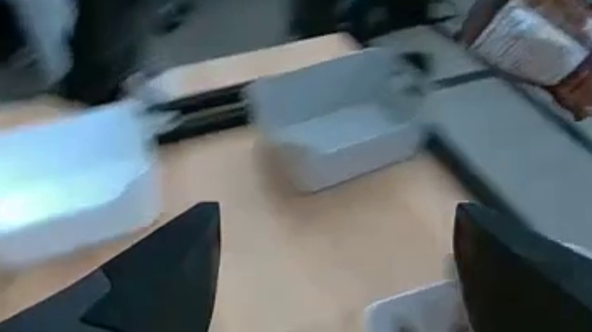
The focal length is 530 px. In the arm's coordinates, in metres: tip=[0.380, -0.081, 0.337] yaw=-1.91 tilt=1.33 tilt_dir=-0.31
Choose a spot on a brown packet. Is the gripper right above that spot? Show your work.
Brown packet: at (538, 32)
Where the gripper would land: below the image
Gap right in the image ≈ 0.139 m
Gap up in the image ≈ 0.227 m
Image right, in the arm's axes = (cos(yaw), sin(yaw)) = (cos(-1.91), sin(-1.91)) = (-0.333, -0.943)
Image up, in the arm's axes = (-sin(yaw), cos(yaw)) = (0.943, -0.333)
Move = gap right × image right + gap up × image up = 0.139 × (-0.333, -0.943) + 0.227 × (0.943, -0.333) = (0.168, -0.207) m
New position = tip + move = (0.380, -0.081) + (0.168, -0.207) = (0.548, -0.288) m
Distance to move = √(0.168² + (-0.207)²) = 0.267 m
Lined up (within 0.02 m)? 0.267 ≥ 0.02, so no
